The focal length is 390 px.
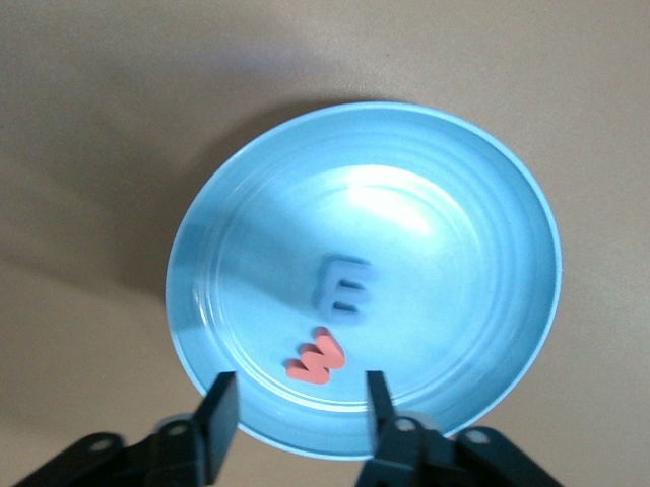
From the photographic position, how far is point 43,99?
17.4cm

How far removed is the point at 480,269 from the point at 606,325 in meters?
0.099

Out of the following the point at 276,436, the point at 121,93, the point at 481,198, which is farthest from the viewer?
the point at 276,436

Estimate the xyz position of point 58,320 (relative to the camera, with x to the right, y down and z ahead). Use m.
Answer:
(-0.145, 0.041, 0.210)

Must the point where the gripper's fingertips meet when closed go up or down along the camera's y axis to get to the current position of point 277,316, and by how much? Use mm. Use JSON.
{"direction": "up", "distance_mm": 21}

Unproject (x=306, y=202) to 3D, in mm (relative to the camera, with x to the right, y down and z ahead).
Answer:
(-10, -21, 196)

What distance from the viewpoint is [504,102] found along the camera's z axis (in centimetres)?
19.2

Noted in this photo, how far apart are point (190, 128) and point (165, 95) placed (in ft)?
0.057

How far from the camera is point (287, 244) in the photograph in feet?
0.666

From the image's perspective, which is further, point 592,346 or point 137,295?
point 592,346

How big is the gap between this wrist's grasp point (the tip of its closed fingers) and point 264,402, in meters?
0.072

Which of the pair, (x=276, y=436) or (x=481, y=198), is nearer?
(x=481, y=198)

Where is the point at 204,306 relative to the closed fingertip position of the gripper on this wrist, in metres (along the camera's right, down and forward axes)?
(-0.052, -0.028, 0.037)

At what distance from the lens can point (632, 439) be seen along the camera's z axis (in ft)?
0.904

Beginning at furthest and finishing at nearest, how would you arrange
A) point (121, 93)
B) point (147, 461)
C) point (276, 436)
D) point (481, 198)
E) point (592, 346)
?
point (592, 346), point (276, 436), point (481, 198), point (121, 93), point (147, 461)

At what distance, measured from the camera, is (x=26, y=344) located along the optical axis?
0.701ft

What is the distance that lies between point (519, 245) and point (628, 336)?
113 mm

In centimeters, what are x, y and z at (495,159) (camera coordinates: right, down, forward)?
(7.8, -4.0, 18.1)

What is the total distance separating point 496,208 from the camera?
0.201 metres

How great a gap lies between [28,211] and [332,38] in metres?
0.168

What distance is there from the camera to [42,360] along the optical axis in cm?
21.8

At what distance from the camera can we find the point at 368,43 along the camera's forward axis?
0.583ft

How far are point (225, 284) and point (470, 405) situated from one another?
0.155 meters

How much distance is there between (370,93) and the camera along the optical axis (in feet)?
0.608

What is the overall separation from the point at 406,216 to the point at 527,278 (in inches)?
2.92

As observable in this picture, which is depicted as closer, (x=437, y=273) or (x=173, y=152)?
(x=173, y=152)

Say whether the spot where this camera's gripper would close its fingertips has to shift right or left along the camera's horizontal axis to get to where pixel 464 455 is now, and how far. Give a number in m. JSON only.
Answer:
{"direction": "right", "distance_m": 0.047}
